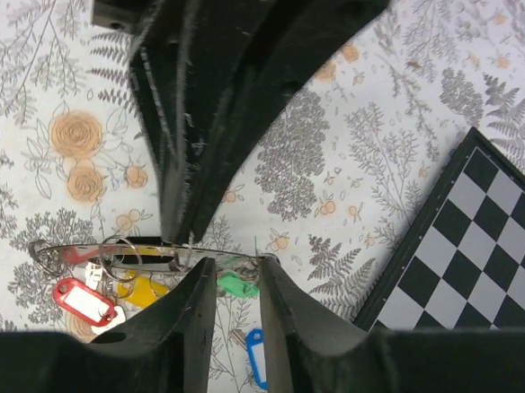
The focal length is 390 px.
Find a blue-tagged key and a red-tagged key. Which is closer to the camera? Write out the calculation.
Blue-tagged key: at (253, 335), depth ≈ 32.1 cm
Red-tagged key: at (75, 298), depth ≈ 28.8 cm
Comparison: 28.8 < 32.1
Closer to the camera: red-tagged key
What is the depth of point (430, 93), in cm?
41.8
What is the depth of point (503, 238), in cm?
39.0
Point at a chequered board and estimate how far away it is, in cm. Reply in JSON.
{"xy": [496, 266], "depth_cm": 38.2}
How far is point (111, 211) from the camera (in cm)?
30.8
